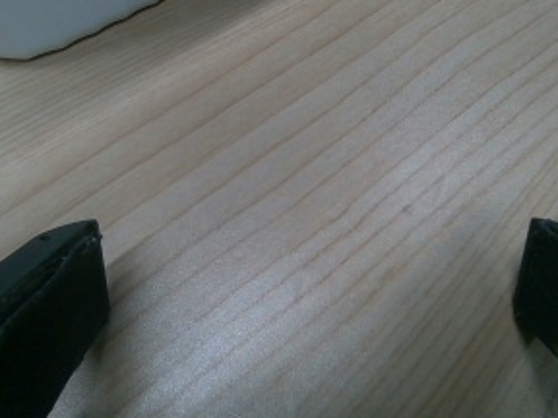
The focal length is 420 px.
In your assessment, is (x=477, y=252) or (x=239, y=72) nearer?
(x=477, y=252)

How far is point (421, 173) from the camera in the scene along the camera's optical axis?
11.3cm

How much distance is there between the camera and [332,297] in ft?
0.322

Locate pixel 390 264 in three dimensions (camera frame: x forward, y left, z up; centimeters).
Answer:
(10.2, -2.7, -1.3)

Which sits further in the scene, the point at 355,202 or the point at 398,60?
the point at 398,60

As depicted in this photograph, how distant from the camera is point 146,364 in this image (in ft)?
0.298

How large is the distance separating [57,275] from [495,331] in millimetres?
91

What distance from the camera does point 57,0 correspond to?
0.377 ft

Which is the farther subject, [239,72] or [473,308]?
[239,72]

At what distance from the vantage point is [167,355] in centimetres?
9.2

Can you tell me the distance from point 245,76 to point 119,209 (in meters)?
0.055

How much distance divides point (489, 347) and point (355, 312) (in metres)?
0.030

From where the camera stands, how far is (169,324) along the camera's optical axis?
0.311ft

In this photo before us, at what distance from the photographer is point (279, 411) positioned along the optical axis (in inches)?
3.43

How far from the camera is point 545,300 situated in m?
0.077

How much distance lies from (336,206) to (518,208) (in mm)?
47

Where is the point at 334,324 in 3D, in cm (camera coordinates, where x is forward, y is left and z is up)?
(9.5, -1.2, -2.6)

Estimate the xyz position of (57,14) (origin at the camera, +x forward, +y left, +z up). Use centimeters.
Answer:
(11.8, 6.4, 5.6)

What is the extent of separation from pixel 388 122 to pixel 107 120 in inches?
3.18

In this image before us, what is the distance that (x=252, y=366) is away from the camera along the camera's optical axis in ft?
0.299

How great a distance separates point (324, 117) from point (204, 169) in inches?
1.48
